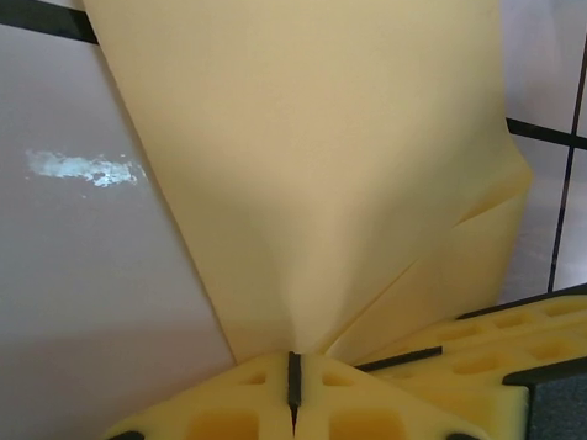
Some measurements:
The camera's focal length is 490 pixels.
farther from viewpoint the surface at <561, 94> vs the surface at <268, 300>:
The surface at <561, 94>.
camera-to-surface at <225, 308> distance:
87 mm.
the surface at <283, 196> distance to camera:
90 mm.
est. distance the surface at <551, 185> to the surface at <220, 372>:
123 mm.
